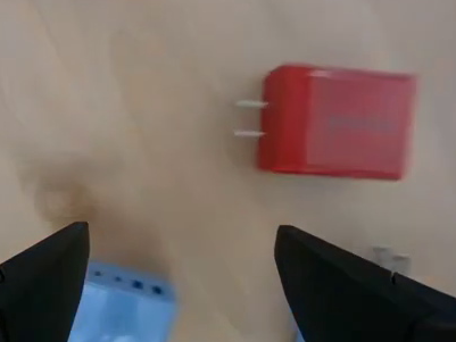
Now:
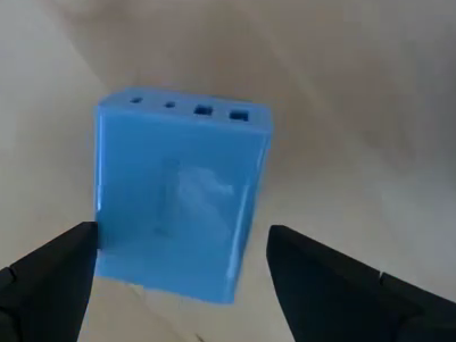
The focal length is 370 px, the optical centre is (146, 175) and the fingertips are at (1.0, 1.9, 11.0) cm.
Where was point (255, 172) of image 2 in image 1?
[163, 336]
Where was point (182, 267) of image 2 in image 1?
out of view
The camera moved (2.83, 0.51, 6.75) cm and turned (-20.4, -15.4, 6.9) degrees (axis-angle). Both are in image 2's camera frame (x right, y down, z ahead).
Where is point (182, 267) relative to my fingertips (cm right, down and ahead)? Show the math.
Match in image 1: out of view, so can't triangulate
Estimated depth ≈ 10.4 cm
Right of the camera = (x - centre x) * depth / focal length = (182 - 146) * 10.4 / 370 = 1.0 cm
Down from the camera = (y - centre y) * depth / focal length = (267 - 175) * 10.4 / 370 = 2.6 cm
Offset = (right, down, depth) - fingertips = (1.0, 2.6, 10.4) - (1.0, 1.9, 11.0) = (0.0, 0.7, -0.6) cm
Would closing now pinch that exact spot? yes
